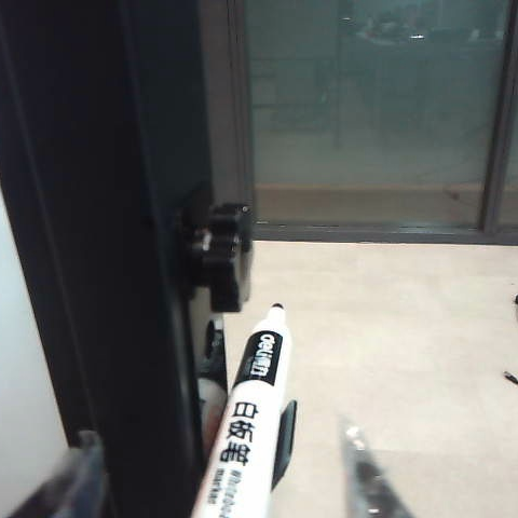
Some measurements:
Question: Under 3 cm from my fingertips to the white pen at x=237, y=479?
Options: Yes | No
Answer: Yes

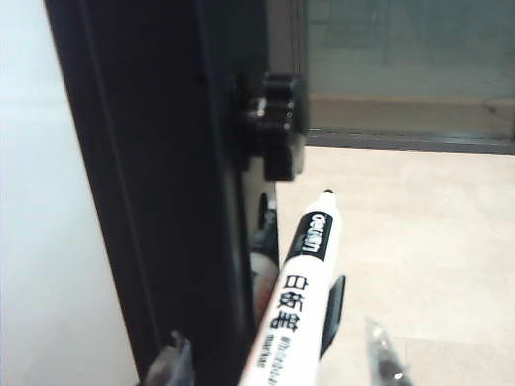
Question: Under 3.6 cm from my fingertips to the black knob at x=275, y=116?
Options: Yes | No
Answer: No

